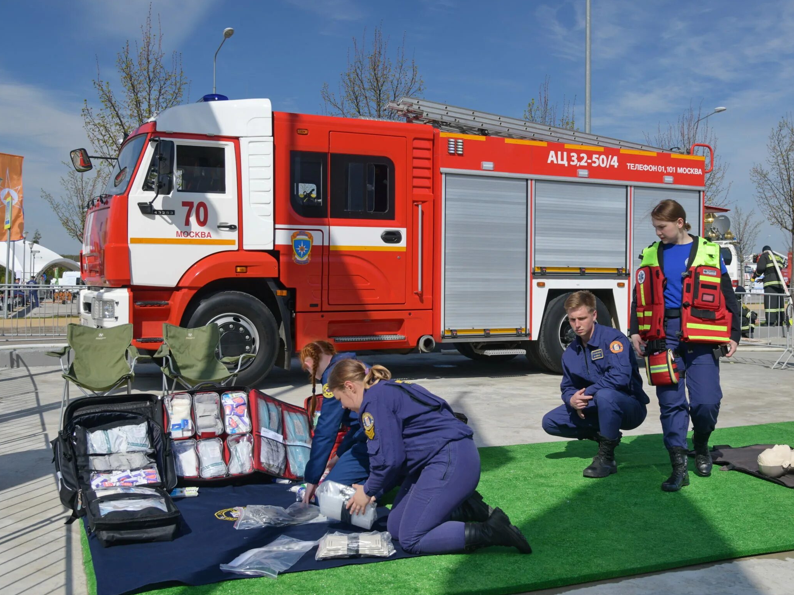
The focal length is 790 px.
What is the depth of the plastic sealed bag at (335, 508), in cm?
435.5
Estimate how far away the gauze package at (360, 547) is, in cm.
381.1
